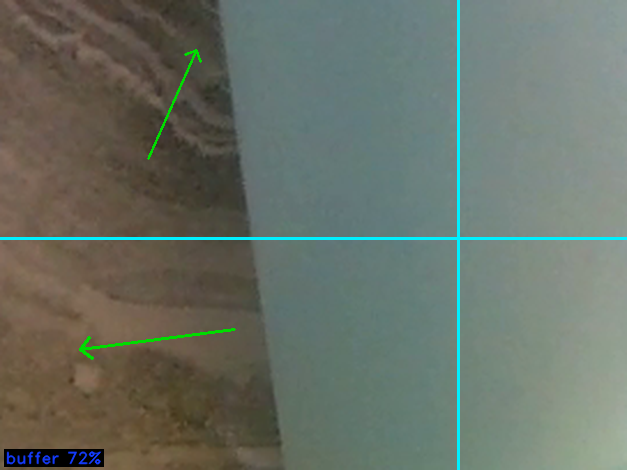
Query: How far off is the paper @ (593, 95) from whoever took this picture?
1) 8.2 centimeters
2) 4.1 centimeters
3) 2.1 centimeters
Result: 1) 8.2 centimeters
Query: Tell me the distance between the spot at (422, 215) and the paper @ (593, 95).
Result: 2.0 centimeters
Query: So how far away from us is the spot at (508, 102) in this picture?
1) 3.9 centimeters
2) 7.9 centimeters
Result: 2) 7.9 centimeters
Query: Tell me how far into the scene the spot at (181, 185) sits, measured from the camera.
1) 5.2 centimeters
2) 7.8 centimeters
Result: 2) 7.8 centimeters
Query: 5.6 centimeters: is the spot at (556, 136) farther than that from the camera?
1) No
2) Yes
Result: 2) Yes
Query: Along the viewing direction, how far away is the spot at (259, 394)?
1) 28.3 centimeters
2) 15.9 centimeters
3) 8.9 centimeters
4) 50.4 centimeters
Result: 3) 8.9 centimeters
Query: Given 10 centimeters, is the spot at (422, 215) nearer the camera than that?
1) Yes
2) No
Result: 1) Yes
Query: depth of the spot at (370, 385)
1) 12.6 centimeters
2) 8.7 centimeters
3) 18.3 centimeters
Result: 2) 8.7 centimeters
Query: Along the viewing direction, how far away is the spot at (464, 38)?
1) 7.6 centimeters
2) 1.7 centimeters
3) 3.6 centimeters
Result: 1) 7.6 centimeters
